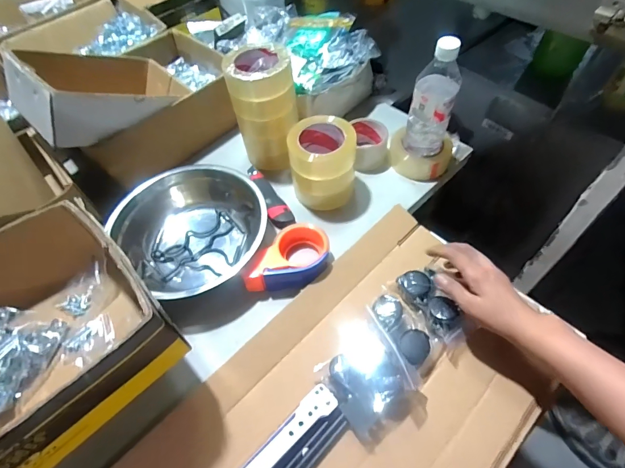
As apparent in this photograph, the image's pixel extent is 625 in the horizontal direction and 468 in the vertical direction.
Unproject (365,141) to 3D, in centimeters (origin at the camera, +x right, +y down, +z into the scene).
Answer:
(10.5, -18.4, 72.5)

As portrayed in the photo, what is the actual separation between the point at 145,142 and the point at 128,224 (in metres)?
0.172

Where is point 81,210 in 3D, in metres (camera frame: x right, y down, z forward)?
(-0.268, -0.027, 0.423)

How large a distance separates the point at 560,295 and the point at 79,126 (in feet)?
4.836

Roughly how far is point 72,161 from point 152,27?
35.6 cm

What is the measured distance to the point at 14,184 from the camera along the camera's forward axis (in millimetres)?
547

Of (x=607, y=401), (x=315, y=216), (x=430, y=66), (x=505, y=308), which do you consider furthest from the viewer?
(x=315, y=216)

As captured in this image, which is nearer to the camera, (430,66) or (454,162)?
(430,66)

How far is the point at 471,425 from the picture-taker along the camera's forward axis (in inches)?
17.98

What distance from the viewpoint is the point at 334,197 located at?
0.659 m

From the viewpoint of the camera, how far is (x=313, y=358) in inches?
20.30

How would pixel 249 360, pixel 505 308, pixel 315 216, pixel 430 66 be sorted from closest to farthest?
pixel 505 308, pixel 249 360, pixel 430 66, pixel 315 216

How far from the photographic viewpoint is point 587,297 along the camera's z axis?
1.256 meters

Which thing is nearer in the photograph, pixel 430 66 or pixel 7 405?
pixel 7 405

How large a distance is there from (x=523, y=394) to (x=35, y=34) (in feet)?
3.936

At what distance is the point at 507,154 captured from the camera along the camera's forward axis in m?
0.792

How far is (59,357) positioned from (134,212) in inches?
10.08

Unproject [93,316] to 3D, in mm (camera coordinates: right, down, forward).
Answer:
(-274, 103, 455)

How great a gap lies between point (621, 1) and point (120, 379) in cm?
69.9

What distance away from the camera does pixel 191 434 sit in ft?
1.545

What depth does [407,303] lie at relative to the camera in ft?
1.799

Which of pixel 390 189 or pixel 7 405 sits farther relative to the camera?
pixel 390 189

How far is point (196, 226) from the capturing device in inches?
25.51
